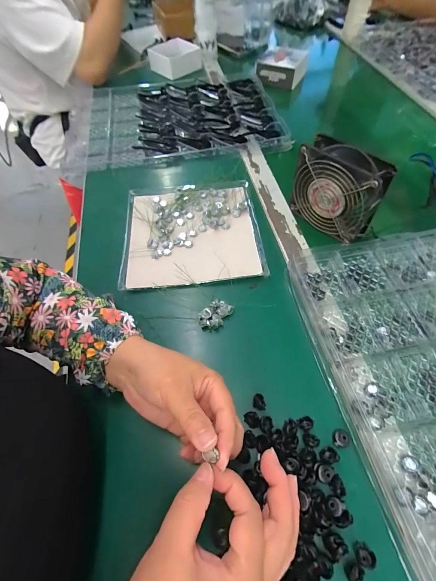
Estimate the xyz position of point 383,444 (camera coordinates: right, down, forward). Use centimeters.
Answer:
(15.8, 14.7, 26.7)

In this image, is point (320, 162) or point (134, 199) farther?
point (134, 199)

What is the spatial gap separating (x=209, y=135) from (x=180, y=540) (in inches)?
24.12

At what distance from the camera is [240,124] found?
23.59 inches

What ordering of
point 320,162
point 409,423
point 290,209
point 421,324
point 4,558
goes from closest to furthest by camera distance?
point 4,558 < point 409,423 < point 421,324 < point 320,162 < point 290,209

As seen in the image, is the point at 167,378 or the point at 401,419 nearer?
the point at 167,378

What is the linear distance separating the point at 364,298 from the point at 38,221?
6.586 ft

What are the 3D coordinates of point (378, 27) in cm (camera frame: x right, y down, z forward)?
(50.2, -82.2, 87.6)

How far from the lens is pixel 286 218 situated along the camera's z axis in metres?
0.456

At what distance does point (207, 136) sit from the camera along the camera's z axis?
0.570 metres

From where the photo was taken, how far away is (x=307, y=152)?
38.3 cm

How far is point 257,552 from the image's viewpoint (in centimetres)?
16.4

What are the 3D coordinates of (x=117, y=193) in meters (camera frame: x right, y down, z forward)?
(-0.175, -0.168, 0.487)

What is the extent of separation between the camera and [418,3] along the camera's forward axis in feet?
3.370

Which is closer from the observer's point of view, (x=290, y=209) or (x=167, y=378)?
(x=167, y=378)

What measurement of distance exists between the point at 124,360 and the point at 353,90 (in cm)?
120.3

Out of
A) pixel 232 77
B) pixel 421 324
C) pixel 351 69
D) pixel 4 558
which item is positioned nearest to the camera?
pixel 4 558

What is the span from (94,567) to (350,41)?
1.346 meters

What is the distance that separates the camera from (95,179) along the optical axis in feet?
1.697

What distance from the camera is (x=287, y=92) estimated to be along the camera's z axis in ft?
2.414

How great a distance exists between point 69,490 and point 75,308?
0.170m

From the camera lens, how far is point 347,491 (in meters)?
0.260

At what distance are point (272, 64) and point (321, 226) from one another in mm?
582
